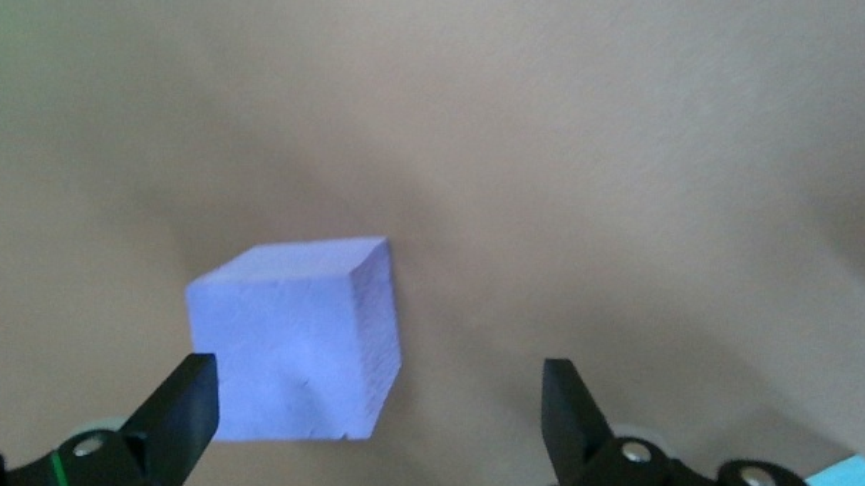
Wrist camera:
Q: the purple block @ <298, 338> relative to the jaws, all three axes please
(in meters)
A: left 0.030 meters, up 0.005 meters, forward 0.024 meters
